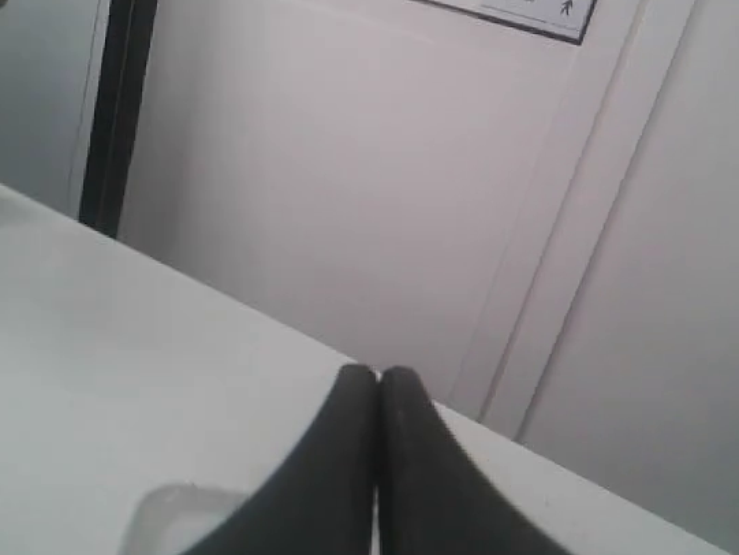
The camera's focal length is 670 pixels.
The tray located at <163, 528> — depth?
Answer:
433 millimetres.
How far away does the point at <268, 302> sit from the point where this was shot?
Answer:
1251 millimetres.
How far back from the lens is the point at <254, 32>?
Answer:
1130 millimetres.
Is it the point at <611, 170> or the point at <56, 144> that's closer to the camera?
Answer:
The point at <611, 170>.
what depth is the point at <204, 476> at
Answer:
488 millimetres.
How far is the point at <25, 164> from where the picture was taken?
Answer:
1265 millimetres.
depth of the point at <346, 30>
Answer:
1062 millimetres.
